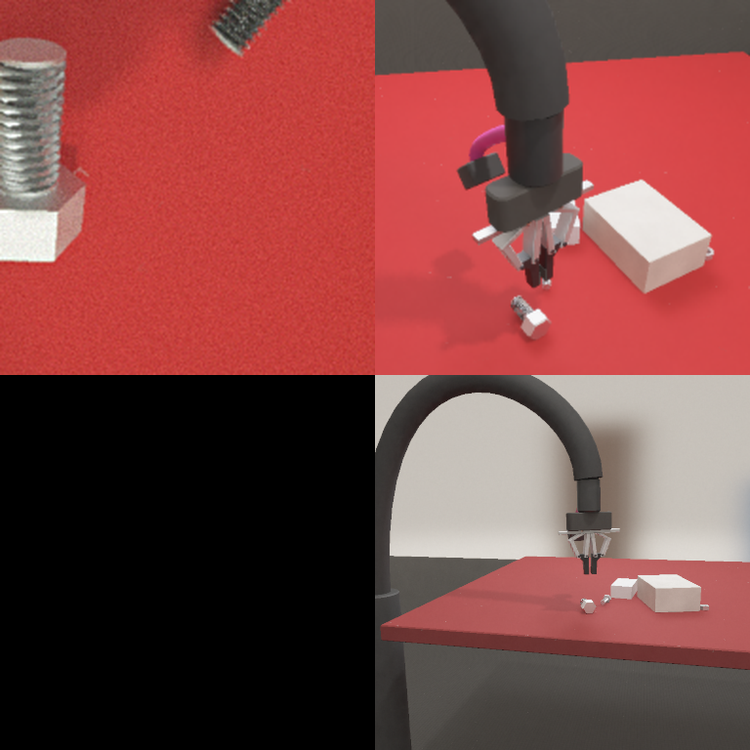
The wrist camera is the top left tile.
Is the bolt near (25, 159) more in the foreground than the spot at pixel (175, 275)? Answer: Yes.
Camera distance of the spot at pixel (181, 53)? Answer: 0.150 meters.
What's the z-distance of the spot at pixel (38, 122) from the camera? Answer: 0.130 meters.
For this image, determine the depth of the spot at pixel (165, 0). Answer: 0.143 meters.
Is the spot at pixel (279, 285) at less than 0.1 meters from the camera? Answer: No.
